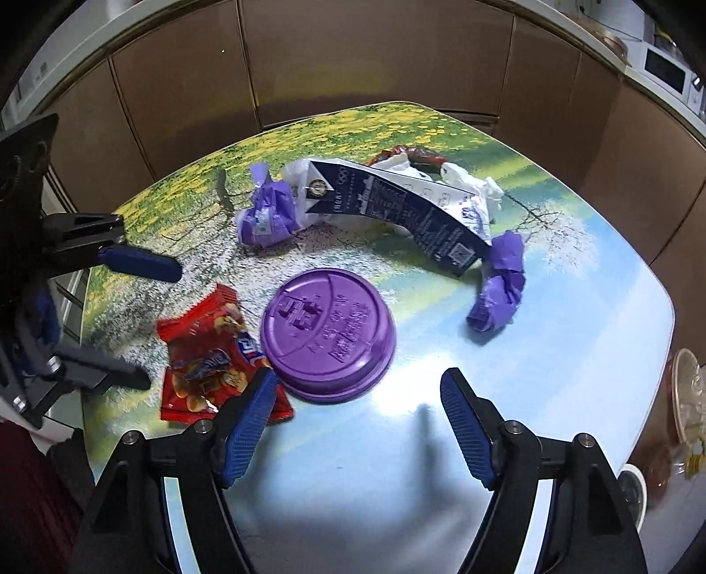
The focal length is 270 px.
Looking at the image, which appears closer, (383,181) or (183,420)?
(183,420)

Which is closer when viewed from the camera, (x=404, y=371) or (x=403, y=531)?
(x=403, y=531)

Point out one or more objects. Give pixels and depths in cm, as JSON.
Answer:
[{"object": "cup lid", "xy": [328, 334], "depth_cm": 14.7}, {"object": "snack wrapper", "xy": [207, 353], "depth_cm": 12.2}, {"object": "flattened carton", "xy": [409, 211], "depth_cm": 17.2}, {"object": "table", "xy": [574, 397], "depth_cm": 13.4}, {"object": "crumpled bag", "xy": [267, 211], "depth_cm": 18.3}]

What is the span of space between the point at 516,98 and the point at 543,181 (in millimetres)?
454

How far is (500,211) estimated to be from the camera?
0.23 meters

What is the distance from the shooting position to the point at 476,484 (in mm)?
115

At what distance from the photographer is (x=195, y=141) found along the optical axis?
1.341 ft

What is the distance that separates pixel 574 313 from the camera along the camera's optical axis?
0.17 meters

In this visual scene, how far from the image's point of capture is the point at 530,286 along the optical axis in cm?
18.4

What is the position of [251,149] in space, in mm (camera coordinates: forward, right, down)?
(331, -156, -222)

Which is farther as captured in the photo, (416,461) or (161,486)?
(416,461)

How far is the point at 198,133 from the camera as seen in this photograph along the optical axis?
15.65 inches

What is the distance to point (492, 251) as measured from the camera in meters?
0.16

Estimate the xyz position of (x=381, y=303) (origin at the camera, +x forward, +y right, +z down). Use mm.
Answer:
(157, 13, 2)

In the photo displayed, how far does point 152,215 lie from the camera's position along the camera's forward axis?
0.26 m

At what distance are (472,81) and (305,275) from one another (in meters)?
0.63

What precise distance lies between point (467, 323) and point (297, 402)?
0.383 ft

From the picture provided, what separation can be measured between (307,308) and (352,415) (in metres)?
0.07
